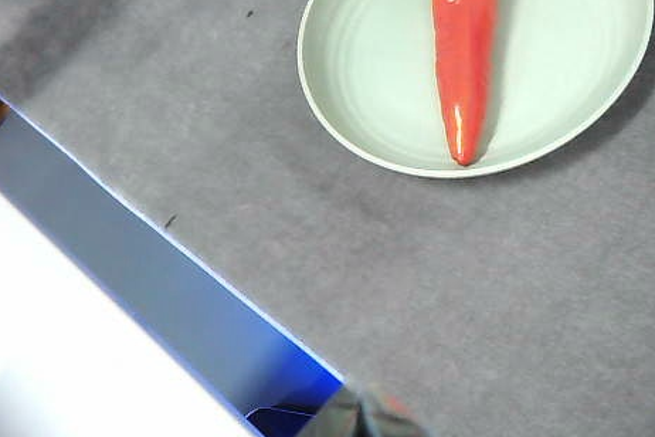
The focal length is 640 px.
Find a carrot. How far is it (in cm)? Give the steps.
Pixel: (464, 37)
Endpoints: (434, 51), (491, 51)
Span in the image = 491 - 434 = 57 px
True span ~ 3.1 cm
Depth = focal length * true span / span in the image = 640 * 3.1 / 57 = 34.8 cm
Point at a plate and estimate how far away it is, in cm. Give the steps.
Pixel: (563, 37)
Endpoints: (297, 58), (642, 58)
Span in the image = 642 - 297 = 345 px
True span ~ 19.2 cm
Depth = focal length * true span / span in the image = 640 * 19.2 / 345 = 35.6 cm
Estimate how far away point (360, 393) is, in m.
0.125
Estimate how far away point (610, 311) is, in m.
0.313
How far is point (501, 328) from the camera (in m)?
0.325
